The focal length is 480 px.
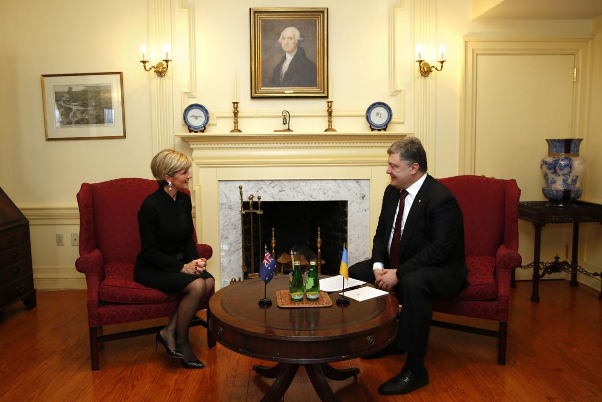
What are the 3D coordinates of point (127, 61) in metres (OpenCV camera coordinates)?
(-1.50, -1.21, 4.17)

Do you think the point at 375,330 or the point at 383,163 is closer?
the point at 375,330

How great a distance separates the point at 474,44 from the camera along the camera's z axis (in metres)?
4.25

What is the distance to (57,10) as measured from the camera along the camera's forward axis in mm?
4133

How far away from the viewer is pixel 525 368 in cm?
279

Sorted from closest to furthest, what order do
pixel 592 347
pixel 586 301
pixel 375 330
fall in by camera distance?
1. pixel 375 330
2. pixel 592 347
3. pixel 586 301

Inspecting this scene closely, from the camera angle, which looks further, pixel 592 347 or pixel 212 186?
pixel 212 186

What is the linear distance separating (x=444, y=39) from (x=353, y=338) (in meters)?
3.16

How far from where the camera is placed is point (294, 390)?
2.56m

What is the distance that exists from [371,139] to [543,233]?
6.35ft

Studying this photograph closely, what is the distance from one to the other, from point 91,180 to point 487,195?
3299 mm

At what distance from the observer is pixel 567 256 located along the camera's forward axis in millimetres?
4555

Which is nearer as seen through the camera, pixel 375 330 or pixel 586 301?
pixel 375 330

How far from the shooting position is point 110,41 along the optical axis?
4160 mm

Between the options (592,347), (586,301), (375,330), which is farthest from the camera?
(586,301)

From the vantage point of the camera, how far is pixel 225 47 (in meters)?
4.14

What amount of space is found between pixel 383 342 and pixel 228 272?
7.49ft

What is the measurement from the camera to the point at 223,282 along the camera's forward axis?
4.19 m

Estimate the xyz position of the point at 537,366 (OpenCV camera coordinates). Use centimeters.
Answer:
(138, 96, 281)

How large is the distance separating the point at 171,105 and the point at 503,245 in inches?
113

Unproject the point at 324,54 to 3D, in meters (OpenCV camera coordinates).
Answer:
(0.20, -1.25, 4.13)

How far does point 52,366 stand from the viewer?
9.33 feet

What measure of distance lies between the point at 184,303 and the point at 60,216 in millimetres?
2143
